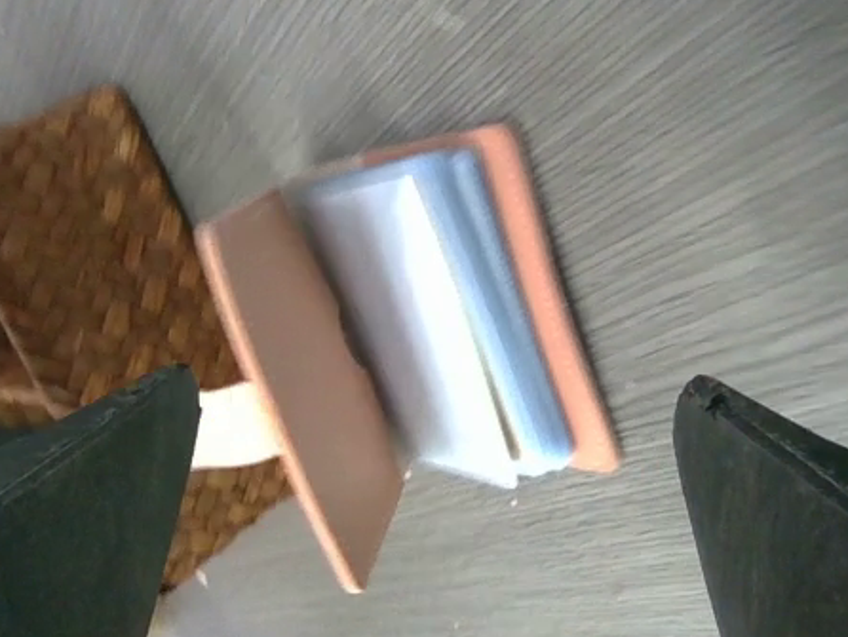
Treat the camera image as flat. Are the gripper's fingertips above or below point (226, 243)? below
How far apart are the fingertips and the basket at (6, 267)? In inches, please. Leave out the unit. 7.7
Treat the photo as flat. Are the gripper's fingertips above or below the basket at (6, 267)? below
